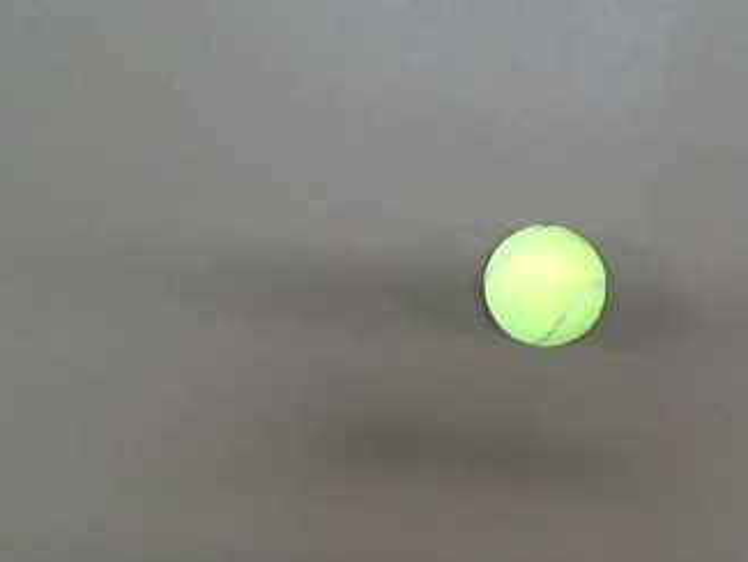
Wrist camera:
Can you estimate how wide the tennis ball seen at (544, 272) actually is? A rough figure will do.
0.06 m

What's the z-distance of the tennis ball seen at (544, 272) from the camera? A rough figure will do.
0.47 m

